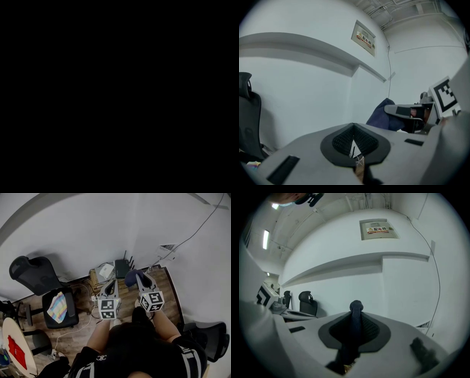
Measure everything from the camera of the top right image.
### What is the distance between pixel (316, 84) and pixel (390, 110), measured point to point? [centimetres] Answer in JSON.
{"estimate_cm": 56.9}

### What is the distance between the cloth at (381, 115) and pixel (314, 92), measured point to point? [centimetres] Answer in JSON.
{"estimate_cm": 54.8}

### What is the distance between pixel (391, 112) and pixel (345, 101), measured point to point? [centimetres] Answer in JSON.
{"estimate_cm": 57.2}

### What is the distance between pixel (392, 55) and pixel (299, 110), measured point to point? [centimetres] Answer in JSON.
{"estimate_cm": 167.3}

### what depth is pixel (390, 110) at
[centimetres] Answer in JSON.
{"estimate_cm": 14.1}

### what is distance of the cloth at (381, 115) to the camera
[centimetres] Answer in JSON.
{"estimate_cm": 15.3}

